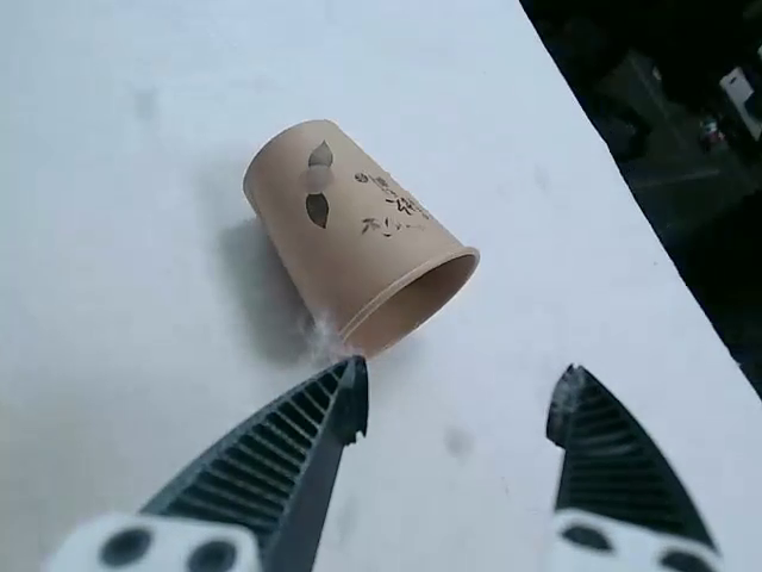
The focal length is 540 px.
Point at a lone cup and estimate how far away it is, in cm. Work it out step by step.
Pixel: (353, 232)
Edges: (297, 290), (393, 181)
Apparent size = sqrt((393 - 297)^2 + (290 - 181)^2) = 145 px
Actual size: about 5.4 cm
Depth = focal length * actual size / apparent size = 540 * 5.4 / 145 = 20.1 cm
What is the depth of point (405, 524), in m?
0.215
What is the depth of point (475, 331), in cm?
26.5
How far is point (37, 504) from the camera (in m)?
0.172
